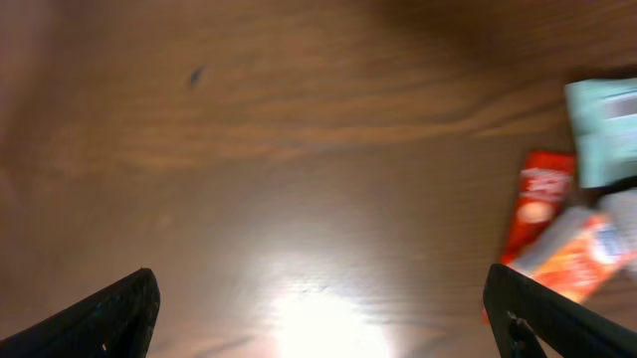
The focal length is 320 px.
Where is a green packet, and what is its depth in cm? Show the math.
Position in the image: (602, 98)
Edge pixels: (601, 79), (603, 185)
Size in the image = √((603 − 601)² + (185 − 79)²) = 106 px
Actual size ≈ 8.3 cm
Depth = focal length × actual size / size in the image = 320 × 8.3 / 106 = 25.1 cm
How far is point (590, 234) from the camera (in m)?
0.238
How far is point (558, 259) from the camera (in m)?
0.239
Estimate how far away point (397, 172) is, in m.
0.293
